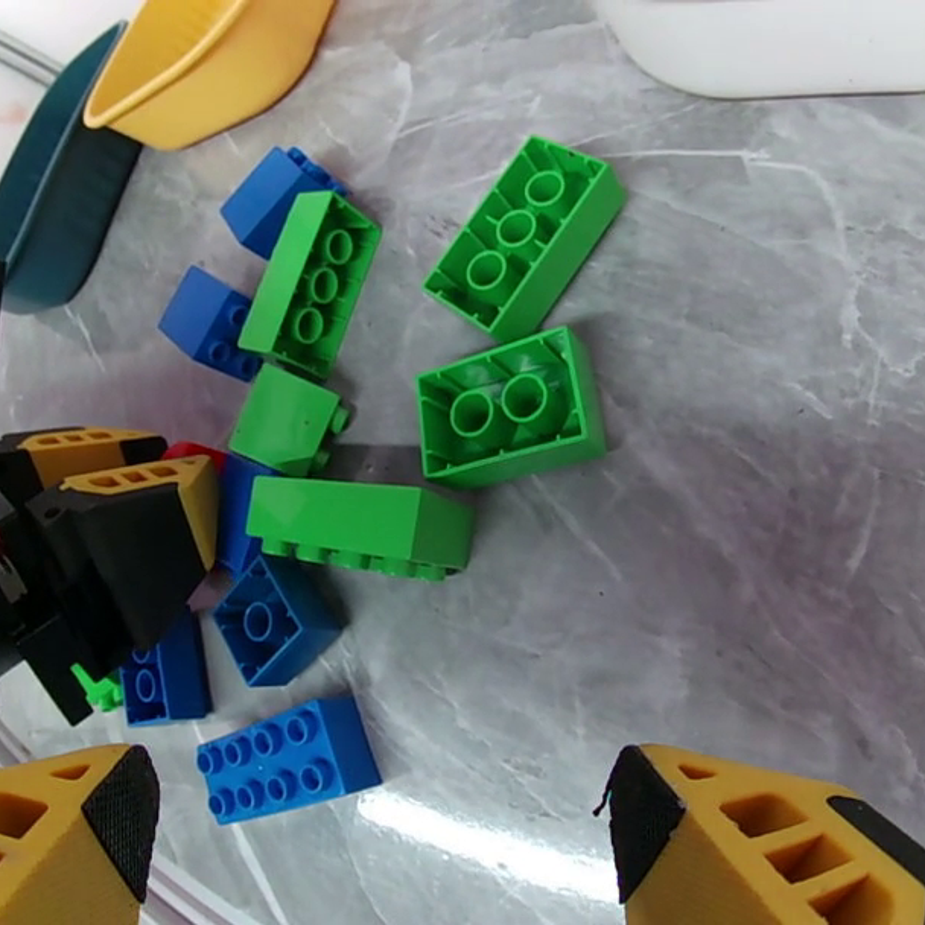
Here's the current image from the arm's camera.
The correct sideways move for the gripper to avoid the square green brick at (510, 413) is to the left.
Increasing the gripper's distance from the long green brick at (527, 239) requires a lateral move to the left.
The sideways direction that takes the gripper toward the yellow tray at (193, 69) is left.
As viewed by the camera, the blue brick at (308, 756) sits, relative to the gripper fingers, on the left.
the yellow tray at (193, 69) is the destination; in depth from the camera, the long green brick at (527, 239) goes farther
